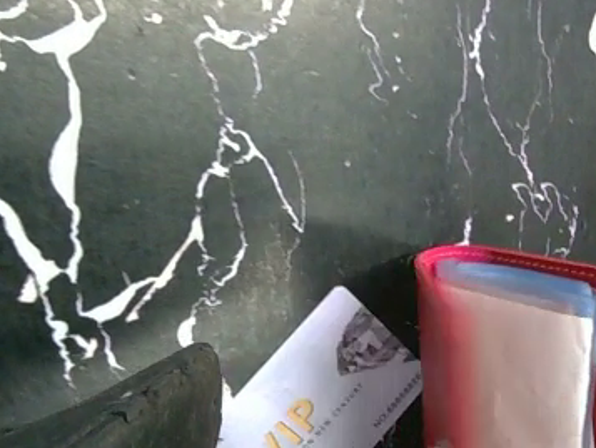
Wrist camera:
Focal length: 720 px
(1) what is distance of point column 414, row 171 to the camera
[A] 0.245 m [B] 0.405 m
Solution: [A] 0.245 m
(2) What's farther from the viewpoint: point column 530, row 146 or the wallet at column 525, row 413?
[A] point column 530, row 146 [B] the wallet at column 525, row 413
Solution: [A] point column 530, row 146
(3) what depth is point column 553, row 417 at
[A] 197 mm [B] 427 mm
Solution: [A] 197 mm
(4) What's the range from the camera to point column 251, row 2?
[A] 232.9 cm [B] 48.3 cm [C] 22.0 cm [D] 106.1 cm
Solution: [C] 22.0 cm
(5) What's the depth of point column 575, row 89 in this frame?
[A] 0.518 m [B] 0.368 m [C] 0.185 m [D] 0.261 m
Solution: [D] 0.261 m
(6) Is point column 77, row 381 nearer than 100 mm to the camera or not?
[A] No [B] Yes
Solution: [A] No
